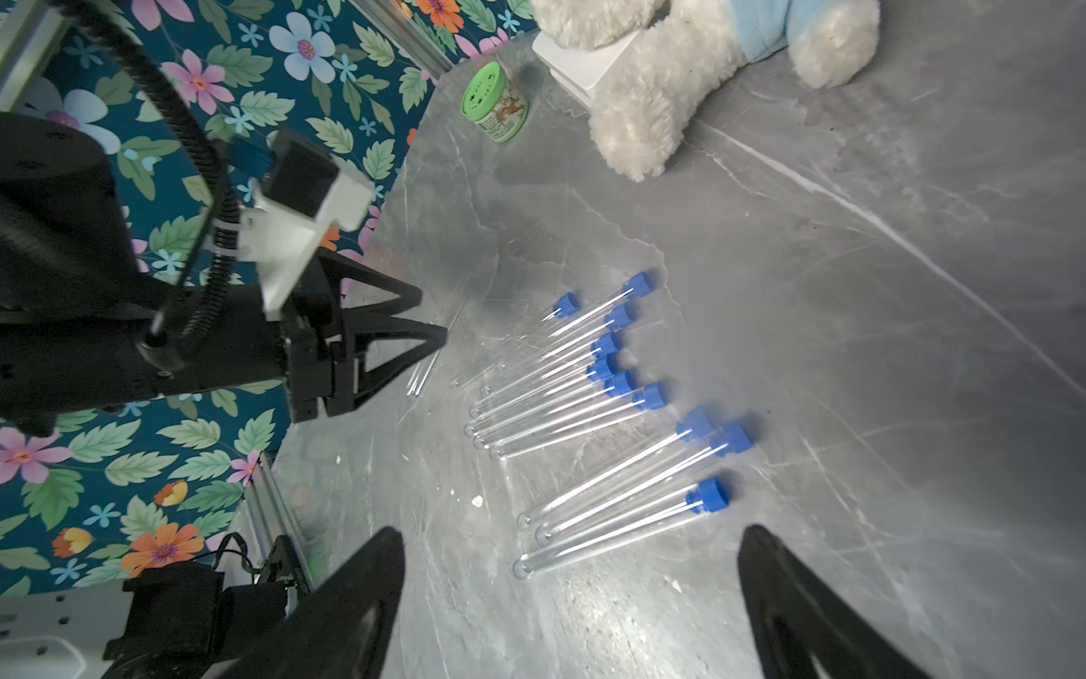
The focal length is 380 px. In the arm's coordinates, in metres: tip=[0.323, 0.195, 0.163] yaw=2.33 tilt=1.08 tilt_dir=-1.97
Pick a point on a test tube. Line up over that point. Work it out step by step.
Test tube: pixel (665, 512)
Spot straight below the gripper: (733, 545)
Offset right in the picture ≈ -0.036 m
Offset up in the picture ≈ 0.016 m
Picture right, in the arm's axes = (cos(yaw), sin(yaw)) = (cos(2.33), sin(2.33)) = (-0.688, 0.725)
Picture up, in the arm's axes = (-sin(yaw), cos(yaw)) = (-0.725, -0.688)
Move = offset right * picture right + offset up * picture up = -0.036 * (-0.688, 0.725) + 0.016 * (-0.725, -0.688) = (0.013, -0.037) m
New position = tip + move = (0.323, 0.195) + (0.013, -0.037) = (0.336, 0.158) m
Length of the move = sqrt(0.013^2 + (-0.037)^2) = 0.039 m
Lined up before the move (within 0.02 m)? 0.039 >= 0.02, so no
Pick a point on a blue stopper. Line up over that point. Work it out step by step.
Blue stopper: pixel (639, 284)
Spot straight below the gripper: (733, 545)
Offset right in the picture ≈ -0.032 m
Offset up in the picture ≈ 0.158 m
Picture right, in the arm's axes = (cos(yaw), sin(yaw)) = (cos(2.33), sin(2.33)) = (-0.688, 0.725)
Picture up, in the arm's axes = (-sin(yaw), cos(yaw)) = (-0.725, -0.688)
Move = offset right * picture right + offset up * picture up = -0.032 * (-0.688, 0.725) + 0.158 * (-0.725, -0.688) = (-0.093, -0.132) m
New position = tip + move = (0.323, 0.195) + (-0.093, -0.132) = (0.230, 0.063) m
Length of the move = sqrt((-0.093)^2 + (-0.132)^2) = 0.161 m
Lined up before the move (within 0.02 m)? 0.161 >= 0.02, so no
